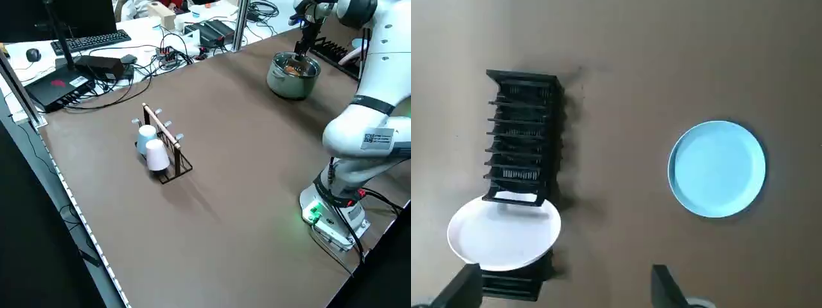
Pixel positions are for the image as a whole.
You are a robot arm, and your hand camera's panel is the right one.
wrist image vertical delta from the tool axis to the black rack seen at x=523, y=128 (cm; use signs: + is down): -7.9
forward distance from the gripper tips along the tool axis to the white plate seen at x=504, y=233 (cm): 33.2
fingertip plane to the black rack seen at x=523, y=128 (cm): 38.7
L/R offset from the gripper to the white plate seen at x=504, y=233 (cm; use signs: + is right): -13.0
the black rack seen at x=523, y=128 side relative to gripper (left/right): left
